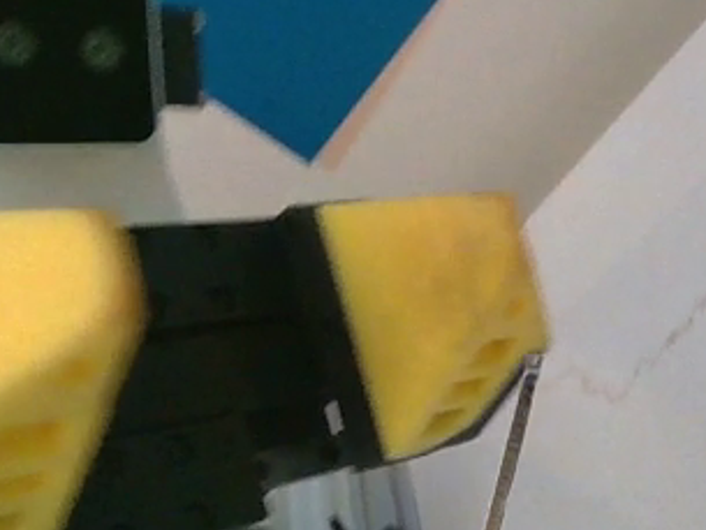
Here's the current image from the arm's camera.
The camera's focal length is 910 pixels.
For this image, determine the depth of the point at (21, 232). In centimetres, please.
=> 11.3 cm
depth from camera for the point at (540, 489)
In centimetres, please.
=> 46.7 cm
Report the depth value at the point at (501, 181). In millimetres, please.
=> 673 mm
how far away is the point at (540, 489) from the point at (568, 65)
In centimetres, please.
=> 31.0 cm
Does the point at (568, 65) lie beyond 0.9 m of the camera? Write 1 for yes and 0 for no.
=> 0
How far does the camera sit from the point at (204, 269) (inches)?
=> 7.9 in
